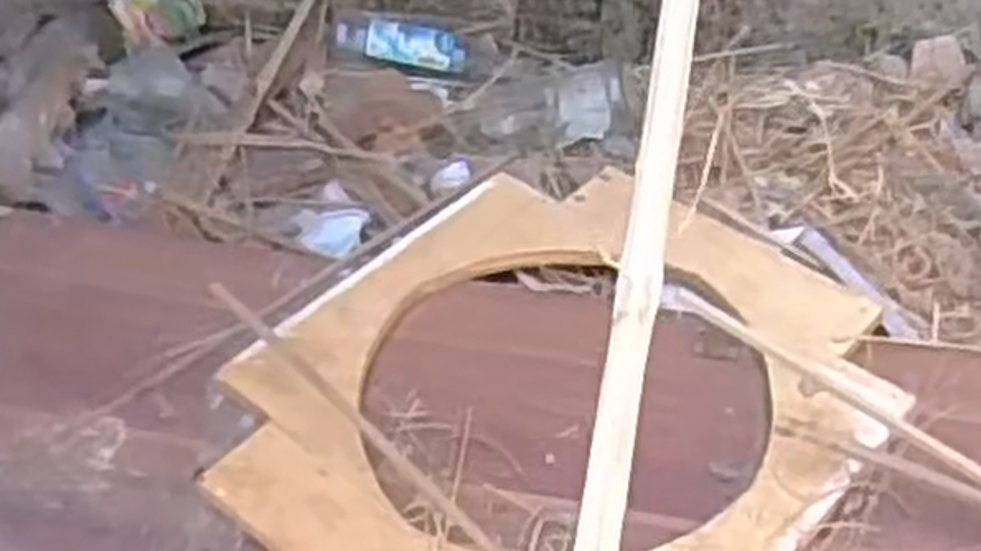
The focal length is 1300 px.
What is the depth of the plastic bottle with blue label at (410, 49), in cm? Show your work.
Edges: (333, 30), (470, 58)
Physical size ≈ 15.7 cm
Size in the image = √((470 - 333)² + (58 - 30)²) = 140 px
Distance = focal length · physical size / size in the image = 1300 · 15.7 / 140 = 145.8 cm
